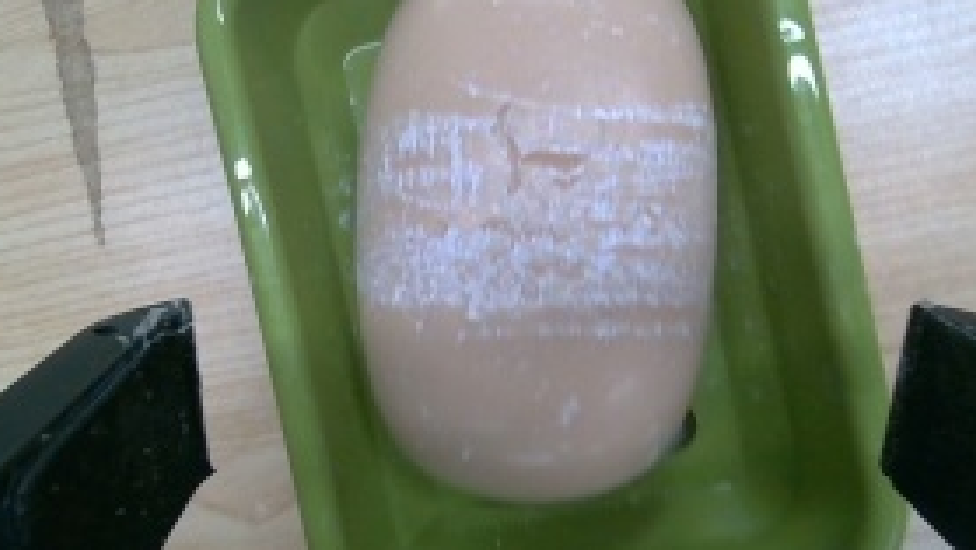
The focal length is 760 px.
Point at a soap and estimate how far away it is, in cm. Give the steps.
Pixel: (533, 218)
Opposite edges: (358, 218), (715, 218)
Span in the image = 715 - 358 = 357 px
True span ~ 5.5 cm
Depth = focal length * true span / span in the image = 760 * 5.5 / 357 = 11.7 cm
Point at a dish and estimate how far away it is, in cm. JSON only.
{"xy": [250, 232], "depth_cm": 12.3}
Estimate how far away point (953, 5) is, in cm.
14.1
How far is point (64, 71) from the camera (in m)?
0.17
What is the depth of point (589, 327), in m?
0.11
